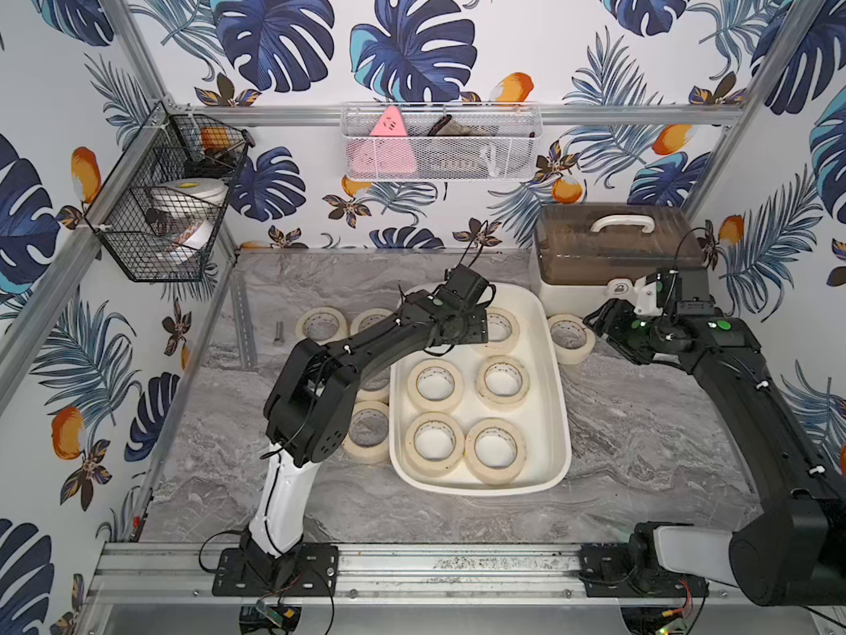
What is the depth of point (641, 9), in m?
0.810
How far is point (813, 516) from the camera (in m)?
0.398
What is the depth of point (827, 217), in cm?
76.0
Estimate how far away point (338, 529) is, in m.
0.806
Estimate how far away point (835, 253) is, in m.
0.749
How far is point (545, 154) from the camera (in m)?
1.043
